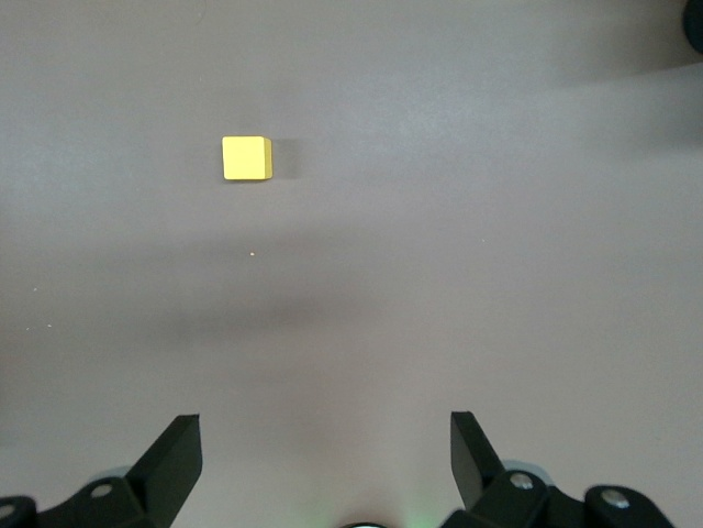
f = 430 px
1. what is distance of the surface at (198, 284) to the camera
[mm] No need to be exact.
about 589 millimetres
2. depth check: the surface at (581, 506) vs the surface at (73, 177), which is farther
the surface at (73, 177)
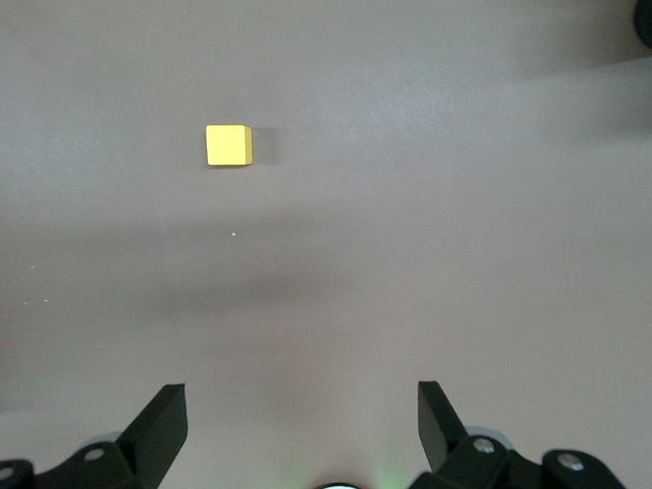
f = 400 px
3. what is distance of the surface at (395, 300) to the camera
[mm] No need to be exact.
about 598 millimetres
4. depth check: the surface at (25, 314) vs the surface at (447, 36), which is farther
the surface at (25, 314)
